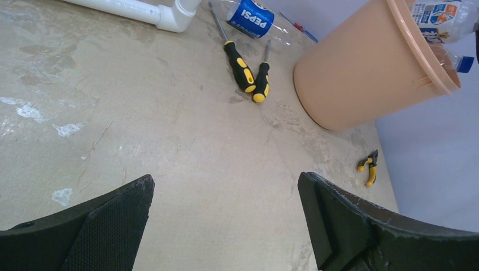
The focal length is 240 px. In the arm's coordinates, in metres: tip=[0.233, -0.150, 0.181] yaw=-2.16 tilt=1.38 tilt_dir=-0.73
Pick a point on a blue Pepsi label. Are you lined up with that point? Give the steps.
Blue Pepsi label: pixel (252, 20)
Spot straight below the gripper: (142, 217)
Offset right in the image ≈ 0.117 m
Offset up in the image ≈ 0.373 m
Image right, in the arm's axes = (cos(yaw), sin(yaw)) = (cos(-2.16), sin(-2.16)) = (-0.556, -0.831)
Image up, in the arm's axes = (-sin(yaw), cos(yaw)) = (0.831, -0.556)
Move = offset right · image right + offset up · image up = 0.117 · (-0.556, -0.831) + 0.373 · (0.831, -0.556) = (0.245, -0.305) m
Target = tip + move = (0.233, -0.150) + (0.245, -0.305) = (0.478, -0.455) m
Distance to move = √(0.245² + (-0.305)²) = 0.391 m
Lined up (within 0.02 m)? 0.391 ≥ 0.02, so no
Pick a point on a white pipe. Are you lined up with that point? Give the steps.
White pipe: pixel (171, 18)
Spot straight below the gripper: (142, 217)
Offset right in the image ≈ -0.025 m, after correcting for the viewing angle (in raw pixels, the point is right of the landing spot)
Offset up in the image ≈ 0.277 m
Image right, in the arm's axes = (cos(yaw), sin(yaw)) = (cos(-2.16), sin(-2.16)) = (-0.556, -0.831)
Image up, in the arm's axes = (-sin(yaw), cos(yaw)) = (0.831, -0.556)
Move = offset right · image right + offset up · image up = -0.025 · (-0.556, -0.831) + 0.277 · (0.831, -0.556) = (0.244, -0.133) m
Target = tip + move = (0.233, -0.150) + (0.244, -0.133) = (0.477, -0.283) m
Distance to move = √(0.244² + (-0.133)²) = 0.278 m
Lined up (within 0.02 m)? 0.278 ≥ 0.02, so no
